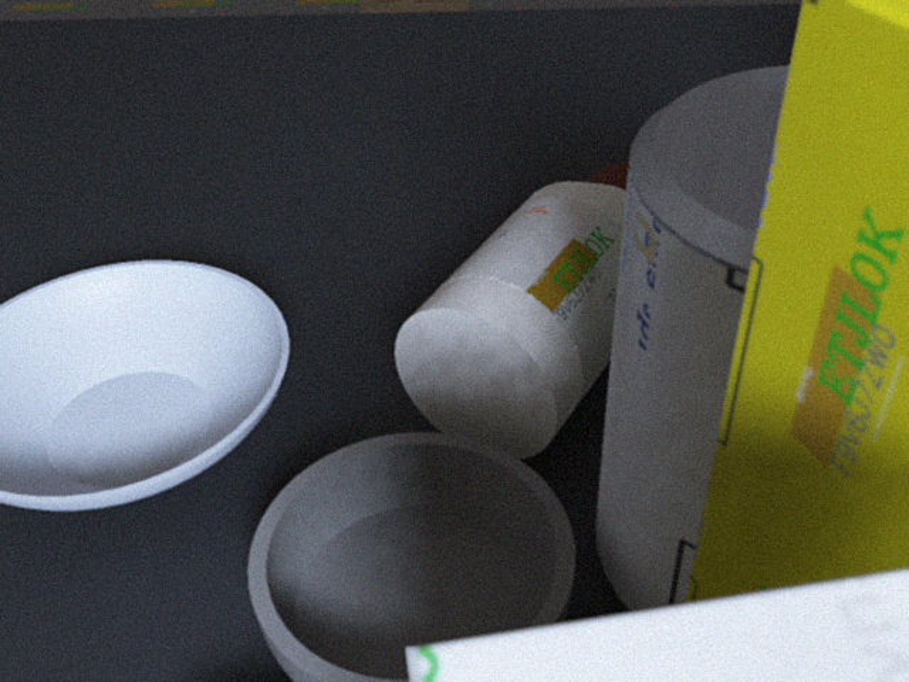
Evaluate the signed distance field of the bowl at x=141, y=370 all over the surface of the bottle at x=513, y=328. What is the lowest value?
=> 0.03 meters
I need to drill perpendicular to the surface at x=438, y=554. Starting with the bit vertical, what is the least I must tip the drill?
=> 0°
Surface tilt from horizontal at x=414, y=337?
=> 90°
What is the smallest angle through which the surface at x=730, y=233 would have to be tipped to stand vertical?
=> 45°
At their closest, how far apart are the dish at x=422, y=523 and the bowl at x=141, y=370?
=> 0.02 meters
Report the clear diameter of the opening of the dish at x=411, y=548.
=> 0.06 meters
